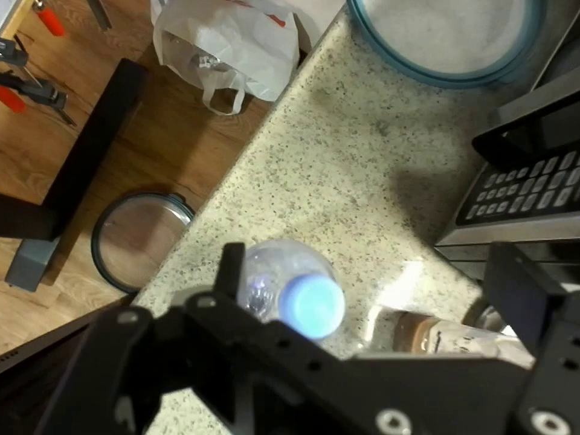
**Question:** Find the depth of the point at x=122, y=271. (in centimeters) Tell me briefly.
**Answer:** I'd estimate 122.6 cm.

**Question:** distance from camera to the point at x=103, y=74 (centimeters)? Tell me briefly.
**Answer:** It's about 125.3 cm away.

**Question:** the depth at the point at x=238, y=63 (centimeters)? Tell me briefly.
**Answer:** Depth: 106.2 cm.

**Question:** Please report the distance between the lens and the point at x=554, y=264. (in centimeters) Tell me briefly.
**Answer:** 34.8 cm.

